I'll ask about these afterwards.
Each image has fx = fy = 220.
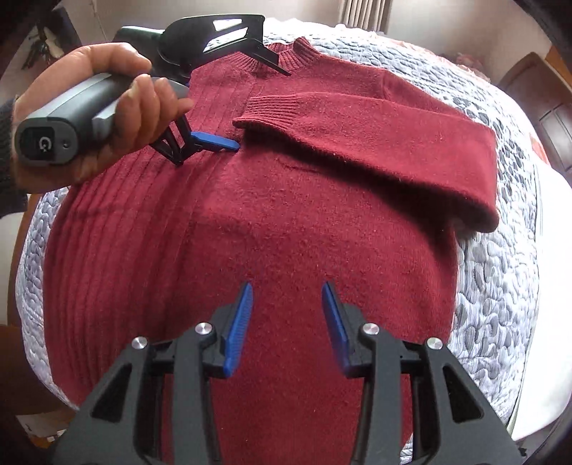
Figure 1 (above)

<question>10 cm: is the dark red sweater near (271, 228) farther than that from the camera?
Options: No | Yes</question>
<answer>Yes</answer>
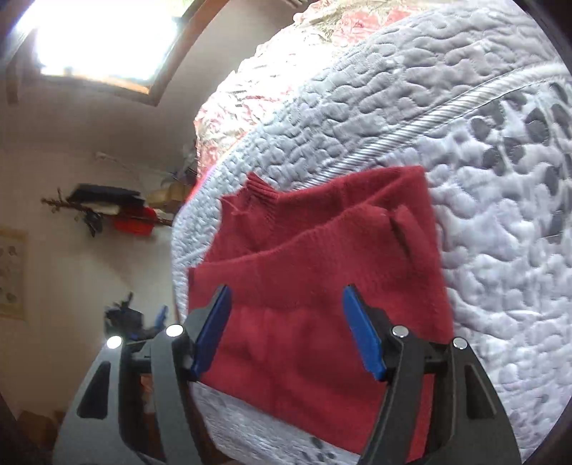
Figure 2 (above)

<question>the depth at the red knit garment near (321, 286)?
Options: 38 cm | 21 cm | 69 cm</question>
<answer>21 cm</answer>
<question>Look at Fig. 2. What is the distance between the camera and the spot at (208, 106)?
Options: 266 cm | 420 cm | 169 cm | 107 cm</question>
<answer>107 cm</answer>
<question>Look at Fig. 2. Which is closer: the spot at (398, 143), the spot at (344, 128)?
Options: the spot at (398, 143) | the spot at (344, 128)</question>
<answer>the spot at (398, 143)</answer>
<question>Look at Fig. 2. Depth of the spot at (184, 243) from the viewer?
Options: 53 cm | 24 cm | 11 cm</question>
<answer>53 cm</answer>
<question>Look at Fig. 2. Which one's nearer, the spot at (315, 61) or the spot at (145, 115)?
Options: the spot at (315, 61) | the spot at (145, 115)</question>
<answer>the spot at (315, 61)</answer>
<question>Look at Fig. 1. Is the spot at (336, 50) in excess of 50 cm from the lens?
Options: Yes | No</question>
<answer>No</answer>
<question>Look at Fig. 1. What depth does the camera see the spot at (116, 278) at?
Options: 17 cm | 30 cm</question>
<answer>17 cm</answer>
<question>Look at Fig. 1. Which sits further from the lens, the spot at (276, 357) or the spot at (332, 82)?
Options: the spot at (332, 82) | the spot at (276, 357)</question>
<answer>the spot at (332, 82)</answer>
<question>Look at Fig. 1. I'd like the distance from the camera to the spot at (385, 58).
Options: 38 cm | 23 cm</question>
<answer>23 cm</answer>
